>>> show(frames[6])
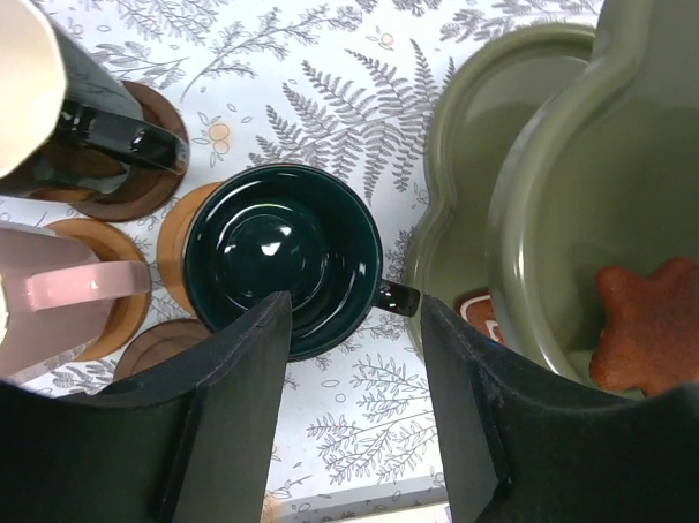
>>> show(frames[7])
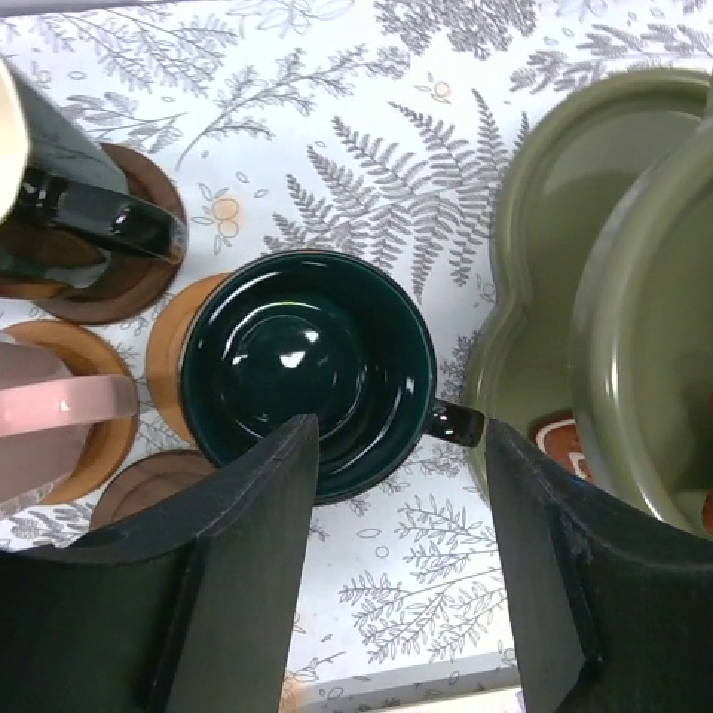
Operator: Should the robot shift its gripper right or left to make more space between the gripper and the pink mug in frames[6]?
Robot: right
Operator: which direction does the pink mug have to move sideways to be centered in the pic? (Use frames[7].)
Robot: right
